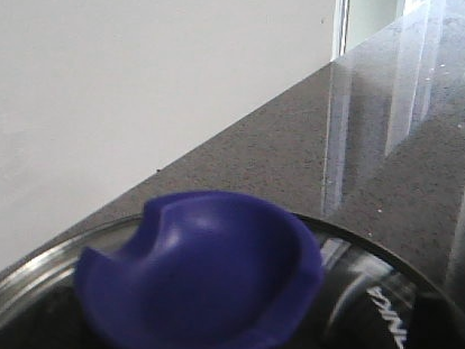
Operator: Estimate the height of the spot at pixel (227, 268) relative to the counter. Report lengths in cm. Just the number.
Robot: 18.9
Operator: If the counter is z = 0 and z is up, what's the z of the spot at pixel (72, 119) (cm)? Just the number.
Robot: 9.1
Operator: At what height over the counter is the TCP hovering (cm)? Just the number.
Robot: 19.7
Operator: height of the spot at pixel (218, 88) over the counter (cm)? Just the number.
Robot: 5.3
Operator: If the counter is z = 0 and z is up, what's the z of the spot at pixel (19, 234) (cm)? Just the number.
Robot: 2.0
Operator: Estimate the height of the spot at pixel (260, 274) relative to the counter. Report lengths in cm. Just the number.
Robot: 18.9
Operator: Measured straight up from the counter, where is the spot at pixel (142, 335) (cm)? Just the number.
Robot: 18.9
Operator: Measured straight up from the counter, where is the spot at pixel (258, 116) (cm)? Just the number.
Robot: 0.0
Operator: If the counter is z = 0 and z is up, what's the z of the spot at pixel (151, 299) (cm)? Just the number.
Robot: 18.7
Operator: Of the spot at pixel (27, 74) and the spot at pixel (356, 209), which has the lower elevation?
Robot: spot at pixel (356, 209)
